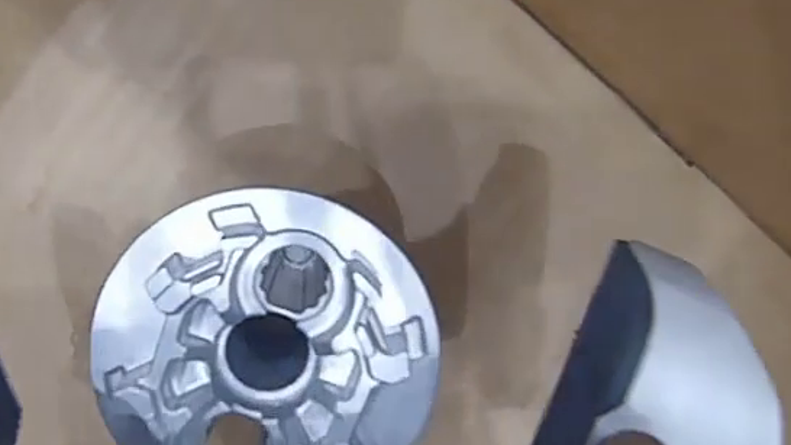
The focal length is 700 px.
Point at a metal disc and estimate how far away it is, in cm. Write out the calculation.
Pixel: (267, 371)
Opposite edges: (91, 355), (438, 355)
Size in pixels = 438 - 91 = 347 px
Actual size ≈ 6.0 cm
Distance from the camera = focal length × actual size / size in pixels = 700 × 6.0 / 347 = 12.1 cm
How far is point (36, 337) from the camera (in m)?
0.175
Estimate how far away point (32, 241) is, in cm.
17.2
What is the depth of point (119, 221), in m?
0.171
